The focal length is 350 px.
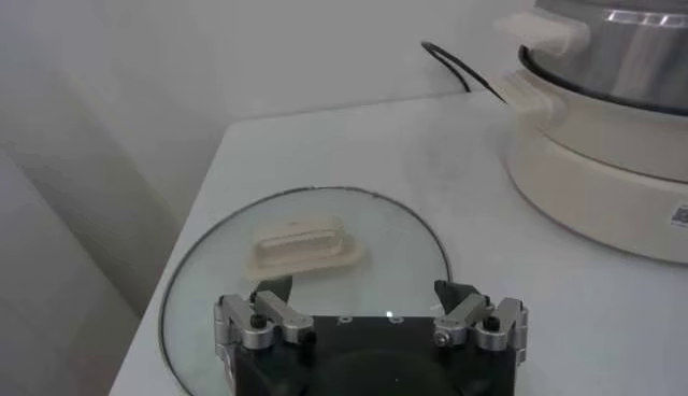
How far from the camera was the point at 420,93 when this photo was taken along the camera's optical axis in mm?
658

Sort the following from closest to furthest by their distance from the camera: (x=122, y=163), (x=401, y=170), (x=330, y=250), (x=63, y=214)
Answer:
(x=330, y=250) < (x=401, y=170) < (x=122, y=163) < (x=63, y=214)

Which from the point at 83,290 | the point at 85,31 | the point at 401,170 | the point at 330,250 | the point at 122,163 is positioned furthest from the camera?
the point at 122,163

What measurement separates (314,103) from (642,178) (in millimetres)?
495

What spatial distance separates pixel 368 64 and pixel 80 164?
0.57m

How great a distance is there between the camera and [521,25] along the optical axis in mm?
310

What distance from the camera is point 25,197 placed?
526mm

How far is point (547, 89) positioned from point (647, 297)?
0.20 m

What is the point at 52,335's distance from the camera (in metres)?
0.55

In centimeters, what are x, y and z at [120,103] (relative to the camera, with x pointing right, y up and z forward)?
(-38.8, 16.5, 60.5)

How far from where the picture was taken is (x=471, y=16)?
582 millimetres

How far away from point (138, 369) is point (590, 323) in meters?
0.38

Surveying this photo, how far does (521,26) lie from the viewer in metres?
0.31

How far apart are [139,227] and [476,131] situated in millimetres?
703

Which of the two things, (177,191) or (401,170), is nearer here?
(401,170)

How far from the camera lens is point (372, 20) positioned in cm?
57.4

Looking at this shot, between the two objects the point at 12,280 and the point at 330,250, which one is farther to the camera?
the point at 12,280

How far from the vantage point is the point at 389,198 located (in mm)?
433

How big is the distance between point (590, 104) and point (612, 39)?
5.1 centimetres

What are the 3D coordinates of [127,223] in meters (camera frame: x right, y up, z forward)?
(-0.467, -0.050, 0.750)

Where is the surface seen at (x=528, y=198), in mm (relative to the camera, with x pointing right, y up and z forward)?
(217, 1, 418)

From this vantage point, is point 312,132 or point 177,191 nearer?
point 312,132

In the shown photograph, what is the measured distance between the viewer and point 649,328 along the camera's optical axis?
0.927ft
